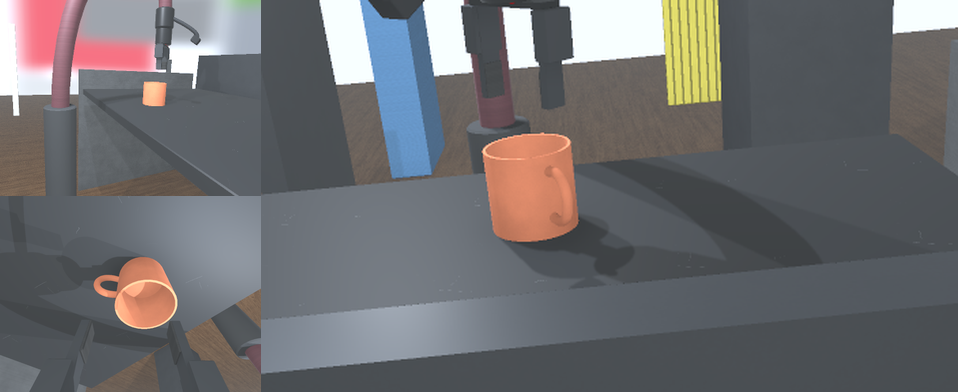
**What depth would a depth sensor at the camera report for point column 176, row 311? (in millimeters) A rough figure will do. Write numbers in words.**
Three hundred eleven millimetres

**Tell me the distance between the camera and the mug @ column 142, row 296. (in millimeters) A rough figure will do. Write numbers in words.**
Two hundred eighty-three millimetres

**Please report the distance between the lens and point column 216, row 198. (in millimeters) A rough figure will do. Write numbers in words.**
One hundred ninety-four millimetres

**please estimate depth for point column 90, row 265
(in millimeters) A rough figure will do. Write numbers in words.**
Two hundred forty-nine millimetres

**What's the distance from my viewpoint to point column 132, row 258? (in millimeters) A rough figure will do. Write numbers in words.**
Two hundred forty-two millimetres

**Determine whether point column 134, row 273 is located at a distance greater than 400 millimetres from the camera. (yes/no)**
No

